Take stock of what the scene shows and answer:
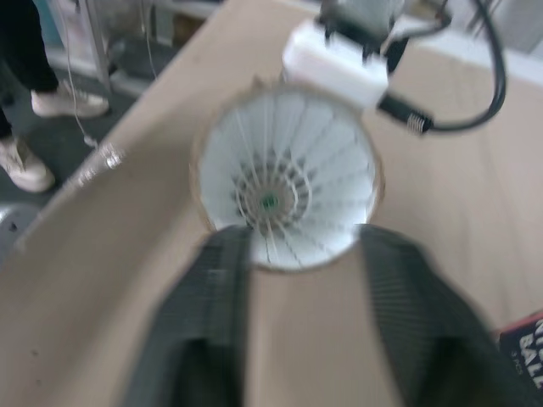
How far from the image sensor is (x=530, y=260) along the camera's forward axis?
0.980 feet

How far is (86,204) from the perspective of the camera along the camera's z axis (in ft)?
0.747

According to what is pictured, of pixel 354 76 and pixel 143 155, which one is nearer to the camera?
pixel 354 76

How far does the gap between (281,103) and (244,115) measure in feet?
0.047

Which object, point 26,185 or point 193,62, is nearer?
point 193,62

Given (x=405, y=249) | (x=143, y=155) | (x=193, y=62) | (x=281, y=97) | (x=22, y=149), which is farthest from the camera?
(x=22, y=149)

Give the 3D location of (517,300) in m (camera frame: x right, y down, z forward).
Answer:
(0.199, 0.078, 0.266)

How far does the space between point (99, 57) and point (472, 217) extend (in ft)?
3.670

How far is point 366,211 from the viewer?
124 mm

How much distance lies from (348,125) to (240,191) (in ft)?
0.160

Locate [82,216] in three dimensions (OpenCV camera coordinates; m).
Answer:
(-0.129, 0.008, 0.222)

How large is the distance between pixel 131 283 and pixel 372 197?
154 mm

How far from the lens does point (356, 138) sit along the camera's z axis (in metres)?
0.125

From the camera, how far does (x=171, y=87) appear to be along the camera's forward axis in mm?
332

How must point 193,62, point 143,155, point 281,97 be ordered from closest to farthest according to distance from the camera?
point 281,97 < point 143,155 < point 193,62

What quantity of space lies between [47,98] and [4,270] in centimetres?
104.6

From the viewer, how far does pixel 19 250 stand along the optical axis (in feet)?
0.649

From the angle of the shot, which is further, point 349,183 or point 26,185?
point 26,185

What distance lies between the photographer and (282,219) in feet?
0.458

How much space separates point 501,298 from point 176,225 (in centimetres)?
26.1

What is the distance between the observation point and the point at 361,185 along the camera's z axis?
12.7cm

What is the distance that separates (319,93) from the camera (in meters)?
0.122

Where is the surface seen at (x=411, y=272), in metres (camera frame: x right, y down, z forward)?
(0.029, 0.015, 0.070)
